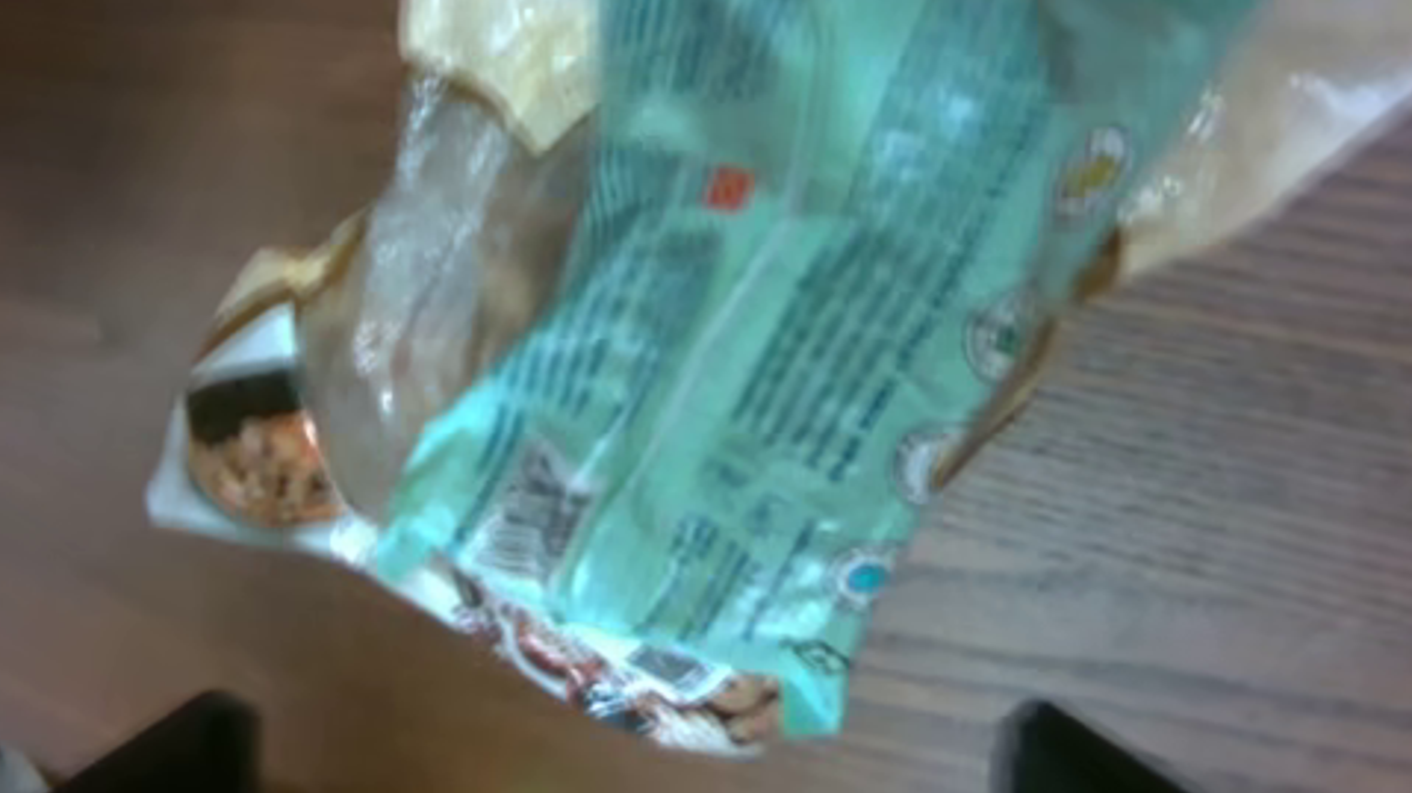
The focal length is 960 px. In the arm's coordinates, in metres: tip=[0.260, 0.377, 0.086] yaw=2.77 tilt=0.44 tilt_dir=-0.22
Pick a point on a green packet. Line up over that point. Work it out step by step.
Green packet: pixel (906, 69)
Where the gripper would land: (783, 524)
Offset right in the image ~ 0.008 m
Offset up in the image ~ 0.058 m
Image right, in the arm's axes = (cos(yaw), sin(yaw)) = (cos(2.77), sin(2.77)) = (-0.932, 0.363)
Image up, in the arm's axes = (-sin(yaw), cos(yaw)) = (-0.363, -0.932)
Move = offset right * image right + offset up * image up = 0.008 * (-0.932, 0.363) + 0.058 * (-0.363, -0.932) = (-0.029, -0.051) m
Goal = tip + move = (0.260, 0.377) + (-0.029, -0.051) = (0.231, 0.326) m
Length of the move = sqrt((-0.029)**2 + (-0.051)**2) = 0.059 m
Lined up before moving (within 0.02 m)? 0.059 >= 0.02, so no
